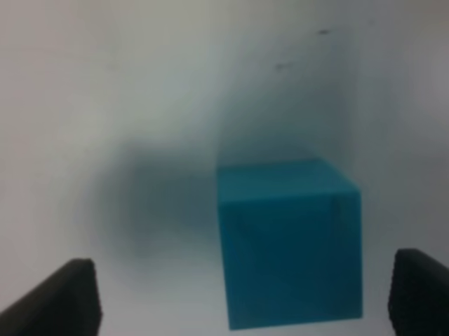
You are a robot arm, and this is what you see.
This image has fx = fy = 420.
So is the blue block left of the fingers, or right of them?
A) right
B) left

A

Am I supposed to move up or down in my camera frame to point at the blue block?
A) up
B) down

A

